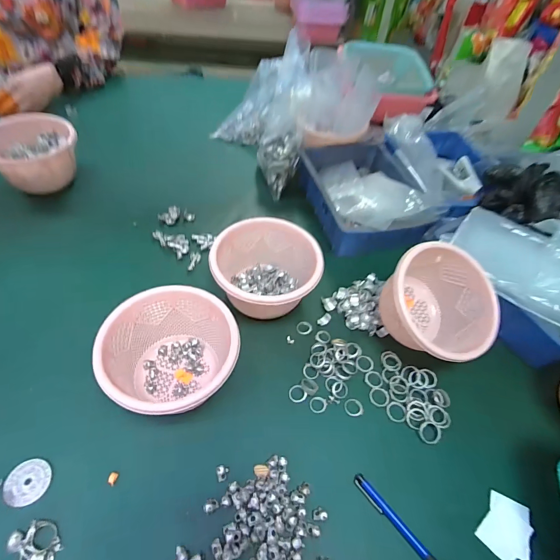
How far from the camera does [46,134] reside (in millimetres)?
631

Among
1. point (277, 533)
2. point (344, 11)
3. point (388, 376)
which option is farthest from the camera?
point (344, 11)

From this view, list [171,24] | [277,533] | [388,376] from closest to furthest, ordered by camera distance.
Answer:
[277,533], [388,376], [171,24]

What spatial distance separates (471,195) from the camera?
67.9 cm

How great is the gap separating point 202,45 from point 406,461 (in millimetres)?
2144

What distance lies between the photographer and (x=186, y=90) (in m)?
1.04

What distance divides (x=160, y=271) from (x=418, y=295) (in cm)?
39.6

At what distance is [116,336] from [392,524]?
0.36 meters

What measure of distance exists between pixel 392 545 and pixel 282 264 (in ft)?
1.21

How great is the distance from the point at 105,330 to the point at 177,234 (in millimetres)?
246

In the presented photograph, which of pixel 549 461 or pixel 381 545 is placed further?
pixel 549 461

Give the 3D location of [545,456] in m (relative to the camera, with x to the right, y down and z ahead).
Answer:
(0.304, 0.202, 0.414)

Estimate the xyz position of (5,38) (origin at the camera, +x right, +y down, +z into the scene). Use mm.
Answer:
(-664, -585, 841)

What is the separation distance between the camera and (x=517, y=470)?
411 millimetres

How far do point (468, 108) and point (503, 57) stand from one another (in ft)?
5.64

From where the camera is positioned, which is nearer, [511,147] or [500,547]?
[500,547]

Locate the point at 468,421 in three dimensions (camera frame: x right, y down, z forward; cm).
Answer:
(22.9, 17.3, 43.7)

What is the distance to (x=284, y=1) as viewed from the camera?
5.469 feet

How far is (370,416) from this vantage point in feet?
1.44

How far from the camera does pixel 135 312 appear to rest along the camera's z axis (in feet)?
1.39

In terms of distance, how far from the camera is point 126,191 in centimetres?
66.7

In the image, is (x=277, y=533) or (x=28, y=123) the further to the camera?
(x=28, y=123)

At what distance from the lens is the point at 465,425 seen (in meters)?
0.43
